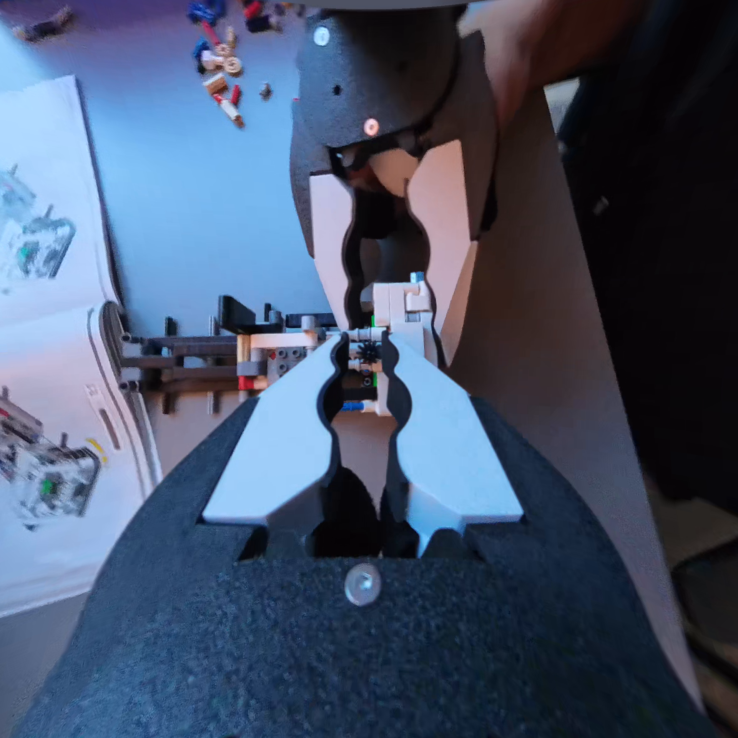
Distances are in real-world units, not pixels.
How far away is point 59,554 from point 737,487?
45.8 centimetres

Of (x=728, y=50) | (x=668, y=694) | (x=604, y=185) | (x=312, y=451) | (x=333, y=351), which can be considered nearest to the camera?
(x=668, y=694)

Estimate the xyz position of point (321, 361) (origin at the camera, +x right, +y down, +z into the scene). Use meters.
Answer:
(-0.017, -0.003, 0.112)

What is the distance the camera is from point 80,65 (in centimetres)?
24.7

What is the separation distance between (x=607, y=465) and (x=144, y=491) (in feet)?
1.069

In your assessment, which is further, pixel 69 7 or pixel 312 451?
pixel 69 7

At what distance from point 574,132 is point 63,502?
0.523 meters

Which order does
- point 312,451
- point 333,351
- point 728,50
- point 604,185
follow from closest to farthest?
point 312,451
point 333,351
point 728,50
point 604,185

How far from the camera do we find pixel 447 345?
6.41 inches

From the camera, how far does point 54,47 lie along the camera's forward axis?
249 mm

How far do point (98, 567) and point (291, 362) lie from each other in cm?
20.4

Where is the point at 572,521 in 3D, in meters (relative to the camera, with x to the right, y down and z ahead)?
(0.041, 0.031, 0.063)

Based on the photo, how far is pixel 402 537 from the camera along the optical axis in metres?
0.216

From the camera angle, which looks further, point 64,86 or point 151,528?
point 64,86

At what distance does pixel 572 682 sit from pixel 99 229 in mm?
331

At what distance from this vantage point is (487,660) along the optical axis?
4.2 cm

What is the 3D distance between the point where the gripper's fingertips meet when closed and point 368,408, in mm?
45

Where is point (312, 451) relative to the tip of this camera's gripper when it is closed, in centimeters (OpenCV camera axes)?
(-1.4, 3.5, -7.5)

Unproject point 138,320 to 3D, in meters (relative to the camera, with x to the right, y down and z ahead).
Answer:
(-0.171, -0.036, 0.230)

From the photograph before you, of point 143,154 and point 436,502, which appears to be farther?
point 143,154

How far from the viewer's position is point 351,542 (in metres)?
0.214

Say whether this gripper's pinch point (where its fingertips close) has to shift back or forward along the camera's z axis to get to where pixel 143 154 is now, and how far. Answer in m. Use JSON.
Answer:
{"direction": "forward", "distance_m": 0.088}

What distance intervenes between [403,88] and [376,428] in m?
0.185

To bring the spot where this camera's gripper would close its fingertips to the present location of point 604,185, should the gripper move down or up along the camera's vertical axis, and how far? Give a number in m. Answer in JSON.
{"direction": "up", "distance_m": 0.121}

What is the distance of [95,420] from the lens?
0.214 metres

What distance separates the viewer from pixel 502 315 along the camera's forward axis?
8.96 inches

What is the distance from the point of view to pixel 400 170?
0.529 feet
